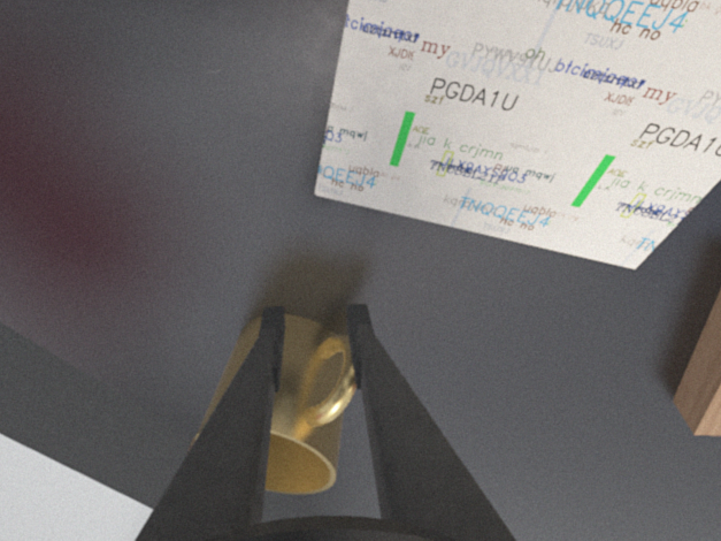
The remaining forward travel before the fingers are even with the mug at [298, 402] is 0.015 metres.
Ignoring sideways offset, the surface at [675, 385] is ahead of the fingertips along the approach axis by 0.030 metres.
The horizontal and vertical correction to target the book at [532, 82] is 0.072 metres to the right and 0.097 metres up.
